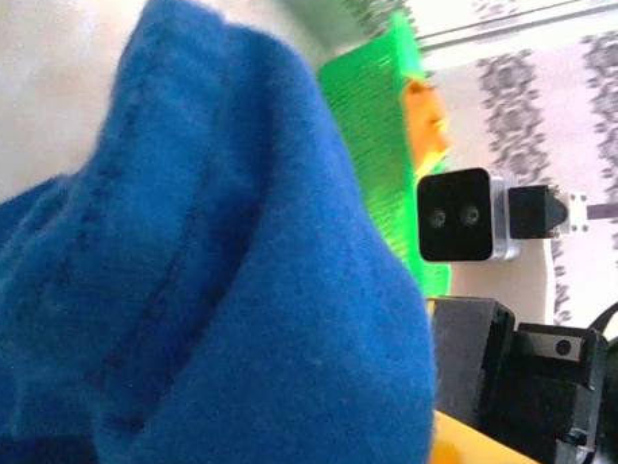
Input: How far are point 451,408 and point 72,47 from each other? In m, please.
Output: About 0.212 metres, straight-line.
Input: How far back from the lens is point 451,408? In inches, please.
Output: The depth is 6.9 inches.
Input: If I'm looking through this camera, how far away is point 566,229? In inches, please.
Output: Its depth is about 8.8 inches.
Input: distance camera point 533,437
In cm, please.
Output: Approximately 18.3 centimetres.
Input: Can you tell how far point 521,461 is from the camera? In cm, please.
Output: It's roughly 6.6 centimetres from the lens.
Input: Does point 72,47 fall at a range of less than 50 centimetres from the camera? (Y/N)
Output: Y
